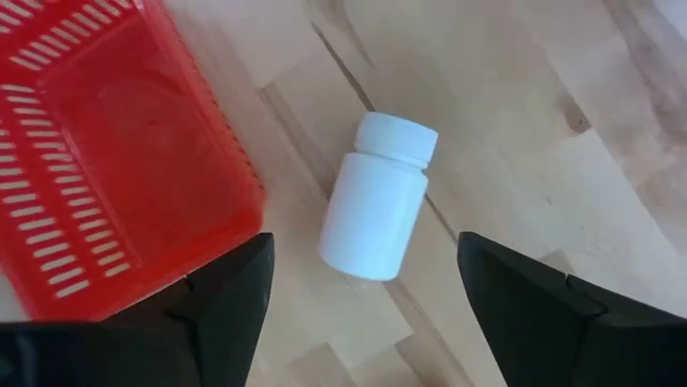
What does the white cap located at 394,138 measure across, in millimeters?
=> It's about 17 mm across.
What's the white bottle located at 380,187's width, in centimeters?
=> My estimate is 3.7 cm.
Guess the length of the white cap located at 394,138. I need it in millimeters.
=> It's about 33 mm long.
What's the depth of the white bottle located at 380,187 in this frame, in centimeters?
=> Maybe 14.5 cm.
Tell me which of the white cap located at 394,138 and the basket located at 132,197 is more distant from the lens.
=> The basket is further away.
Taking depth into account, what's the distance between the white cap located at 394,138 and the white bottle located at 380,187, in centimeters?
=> Around 2.1 cm, point to point.
